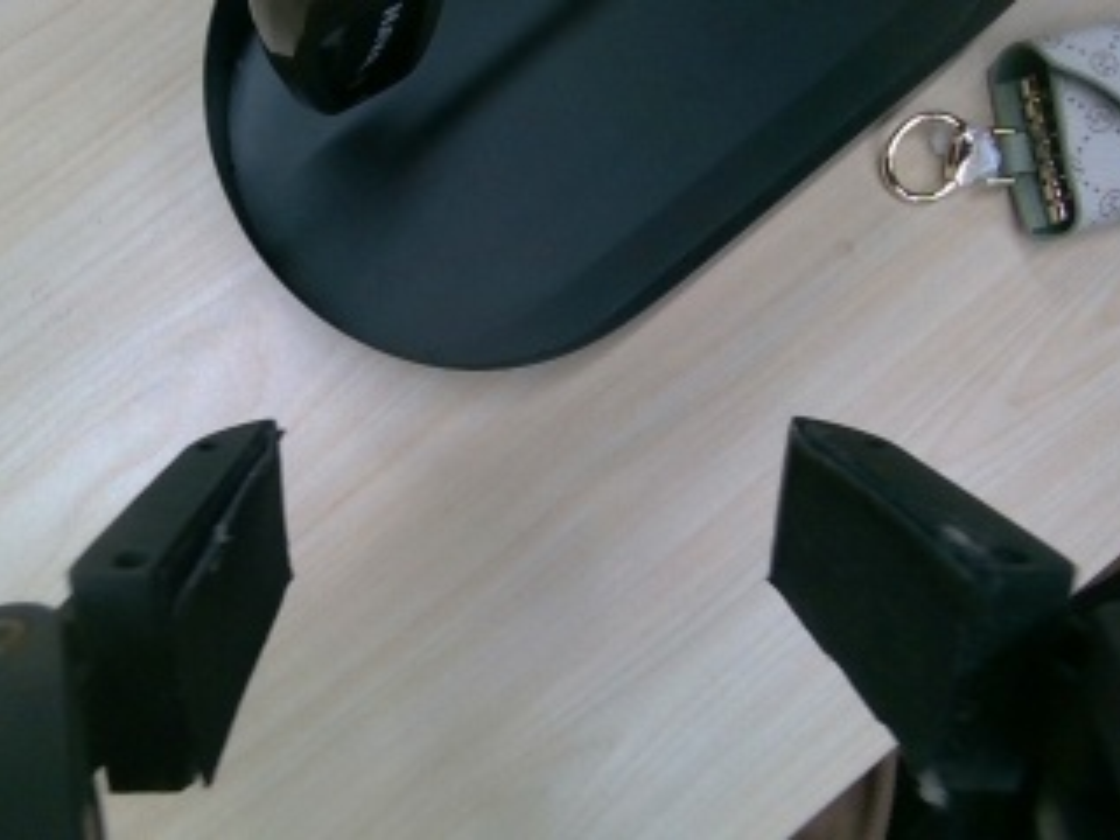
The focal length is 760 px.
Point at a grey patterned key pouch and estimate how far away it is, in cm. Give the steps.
Pixel: (1090, 148)
Edges: (1030, 44), (1074, 232)
Span in pixels = sqrt((1074 - 1030)^2 + (232 - 44)^2) = 193 px
Real span: about 6.1 cm
Distance from the camera = focal length * real span / span in pixels = 760 * 6.1 / 193 = 24.0 cm
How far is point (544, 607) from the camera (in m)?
0.25
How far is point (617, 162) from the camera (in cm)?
24.5
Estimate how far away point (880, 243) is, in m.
0.26
